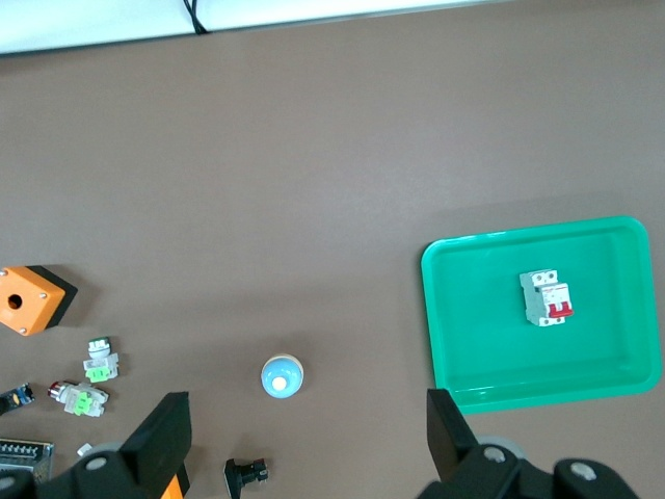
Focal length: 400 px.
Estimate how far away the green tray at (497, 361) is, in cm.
60.1
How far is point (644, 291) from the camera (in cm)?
58.6
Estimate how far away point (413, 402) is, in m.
0.625
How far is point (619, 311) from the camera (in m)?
0.612
